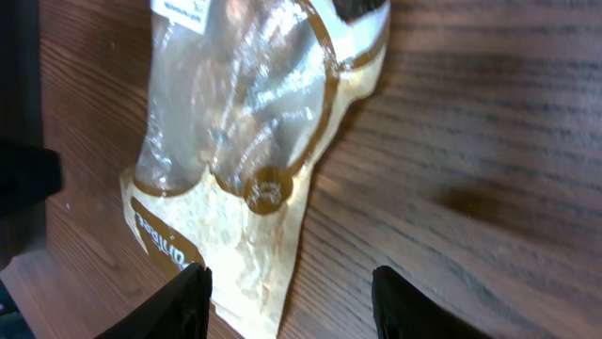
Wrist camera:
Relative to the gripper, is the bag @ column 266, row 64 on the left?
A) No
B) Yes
B
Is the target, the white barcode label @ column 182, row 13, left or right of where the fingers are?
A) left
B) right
A
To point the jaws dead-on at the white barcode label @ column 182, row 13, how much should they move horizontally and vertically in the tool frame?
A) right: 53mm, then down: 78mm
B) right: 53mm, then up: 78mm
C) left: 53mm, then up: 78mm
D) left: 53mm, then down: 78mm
C
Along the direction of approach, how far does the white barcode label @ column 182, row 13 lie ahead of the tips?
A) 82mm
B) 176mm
A
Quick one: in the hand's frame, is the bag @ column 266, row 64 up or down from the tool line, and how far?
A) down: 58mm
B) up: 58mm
B
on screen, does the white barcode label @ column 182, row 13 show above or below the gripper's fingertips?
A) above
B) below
A
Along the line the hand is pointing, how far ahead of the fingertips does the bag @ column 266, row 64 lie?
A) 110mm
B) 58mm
B
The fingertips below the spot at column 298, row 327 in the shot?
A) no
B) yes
A
